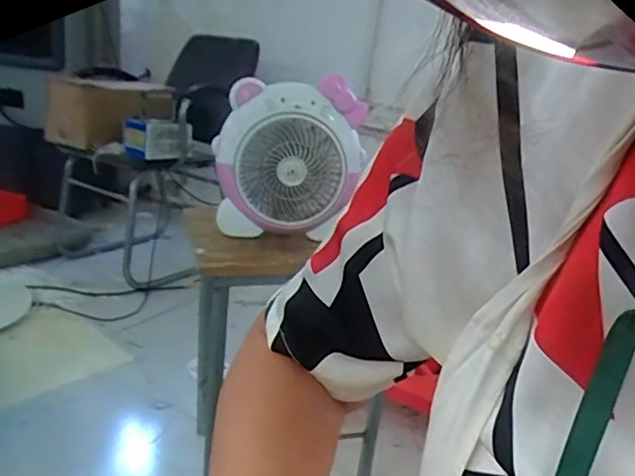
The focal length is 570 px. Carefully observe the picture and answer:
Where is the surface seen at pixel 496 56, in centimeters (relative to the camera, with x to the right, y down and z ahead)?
(7.8, -7.9, 24.7)

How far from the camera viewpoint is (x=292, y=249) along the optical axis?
3.204 ft

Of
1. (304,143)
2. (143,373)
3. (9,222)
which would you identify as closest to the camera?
(304,143)

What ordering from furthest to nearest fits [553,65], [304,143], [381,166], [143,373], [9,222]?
[9,222] → [143,373] → [304,143] → [381,166] → [553,65]

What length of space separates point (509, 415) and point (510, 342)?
1.08 inches

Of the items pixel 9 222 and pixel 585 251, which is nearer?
pixel 585 251

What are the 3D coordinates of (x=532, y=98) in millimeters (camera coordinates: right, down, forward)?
(91, -59, 240)

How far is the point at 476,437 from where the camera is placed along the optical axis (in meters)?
0.229

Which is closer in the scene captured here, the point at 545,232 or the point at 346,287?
the point at 545,232

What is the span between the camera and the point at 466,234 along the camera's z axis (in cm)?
24.5

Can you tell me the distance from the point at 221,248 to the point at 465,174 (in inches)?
30.45

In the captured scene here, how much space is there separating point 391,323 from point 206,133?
2.101 meters

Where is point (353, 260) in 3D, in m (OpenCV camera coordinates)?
(0.020, 0.013, 0.317)

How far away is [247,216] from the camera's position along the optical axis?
1015mm

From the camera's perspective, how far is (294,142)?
98.3cm

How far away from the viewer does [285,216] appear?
40.31 inches

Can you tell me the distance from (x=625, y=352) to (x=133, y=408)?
157.9cm

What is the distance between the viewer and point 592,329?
19.9 cm

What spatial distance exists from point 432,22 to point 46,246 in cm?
184.2

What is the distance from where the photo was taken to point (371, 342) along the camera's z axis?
1.065 ft

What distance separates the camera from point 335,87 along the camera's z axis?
38.75 inches

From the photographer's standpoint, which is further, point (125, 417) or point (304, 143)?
point (125, 417)

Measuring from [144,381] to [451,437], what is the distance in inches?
54.31
